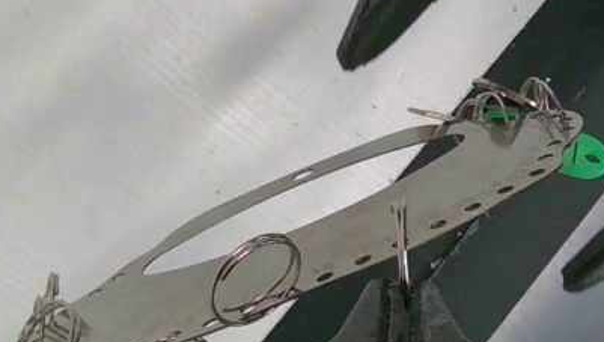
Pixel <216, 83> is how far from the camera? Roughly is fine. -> 384 mm
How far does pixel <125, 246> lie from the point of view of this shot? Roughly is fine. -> 382 mm
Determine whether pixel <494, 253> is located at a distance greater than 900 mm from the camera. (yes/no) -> No
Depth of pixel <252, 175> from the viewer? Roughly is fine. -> 393 mm
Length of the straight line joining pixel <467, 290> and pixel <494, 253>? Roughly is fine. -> 31 mm
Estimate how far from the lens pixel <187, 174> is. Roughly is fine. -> 385 mm
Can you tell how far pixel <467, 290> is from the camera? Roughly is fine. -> 430 mm
